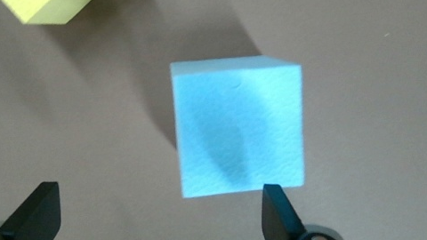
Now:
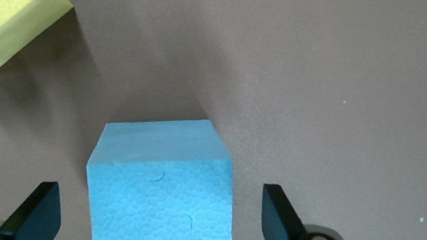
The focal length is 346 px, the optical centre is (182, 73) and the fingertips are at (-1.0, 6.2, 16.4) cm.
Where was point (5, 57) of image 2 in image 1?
[84, 2]
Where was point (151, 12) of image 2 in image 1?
out of view
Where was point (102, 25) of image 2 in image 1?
out of view
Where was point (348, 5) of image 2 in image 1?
out of view
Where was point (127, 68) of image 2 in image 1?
[186, 12]
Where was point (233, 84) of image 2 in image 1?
[282, 22]
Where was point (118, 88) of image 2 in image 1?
[179, 31]
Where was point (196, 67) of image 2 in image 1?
[247, 8]
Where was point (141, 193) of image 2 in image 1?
[221, 99]
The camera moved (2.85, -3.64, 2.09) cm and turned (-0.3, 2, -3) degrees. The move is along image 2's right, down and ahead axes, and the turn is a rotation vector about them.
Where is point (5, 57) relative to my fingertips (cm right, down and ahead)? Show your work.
In image 1: (84, 2)
Lens distortion: small
Corrected for the turn = (84, 2) rotated by (0.3, -2, 3) degrees = (75, -6)
Parallax in x = 75 − 5 = 70 px
Pixels from centre = 75 − 182 = -107 px
Depth = (focal length × move right − pixels from centre × move ahead) ÷ parallax = (346 × 2.85 − (-107) × 2.09) ÷ 70 = (986.1 − (-223.63)) ÷ 70 = 1209.73 ÷ 70 = 17.3 cm
Right of the camera = (x − centre x) × depth ÷ focal length = (5 − 182) × 17.3 ÷ 346 = -8.8 cm
Down from the camera = (y − centre y) × depth ÷ focal length = (57 − 73) × 17.3 ÷ 346 = -0.8 cm
Offset = (right, down, depth) − fingertips = (-8.8, -0.8, 17.3) − (-1.0, 6.2, 16.4) = (-7.8, -7.0, 0.9) cm
Would the fingertips close on that exact spot? no
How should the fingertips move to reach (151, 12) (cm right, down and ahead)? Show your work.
In image 1: out of view, so can't triangulate
Depth by eye ≈ 18.9 cm
Right of the camera = (x − centre x) × depth ÷ focal length = (151 − 182) × 18.9 ÷ 346 = -1.7 cm
Down from the camera = (y − centre y) × depth ÷ focal length = (12 − 73) × 18.9 ÷ 346 = -3.3 cm
Offset = (right, down, depth) − fingertips = (-1.7, -3.3, 18.9) − (-1.0, 6.2, 16.4) = (-0.7, -9.5, 2.5) cm
Would the fingertips close on that exact spot? no
